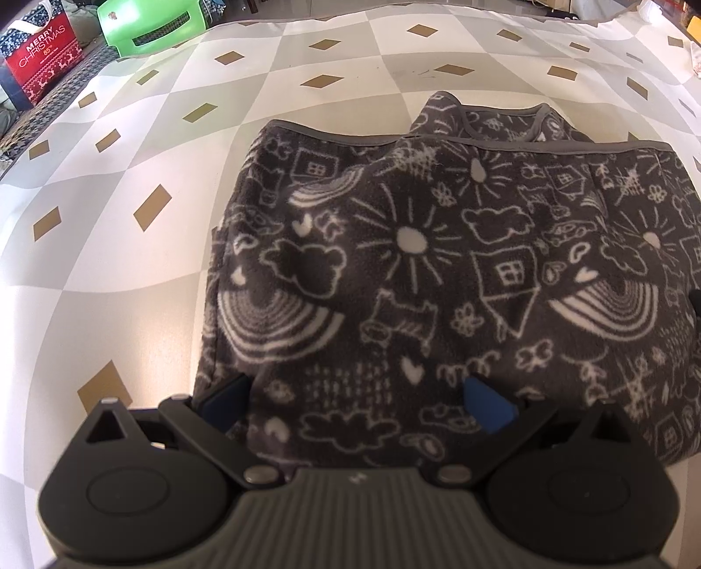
What is the distance between the camera and the spot at pixel column 313, row 106, in centimeters? Roughly is fine. About 29 centimeters
the camera and the spot at pixel column 450, row 552 more than 2 centimeters apart? Yes
Find the real distance, not the image one, between the spot at pixel column 369, row 94 and the spot at pixel column 620, row 369. Use centimeters. Roughly is fine. About 32 centimeters
How much further from the lens than the spot at pixel column 547, row 428 is the spot at pixel column 278, row 61, in centimeters? Roughly is fine. About 33 centimeters
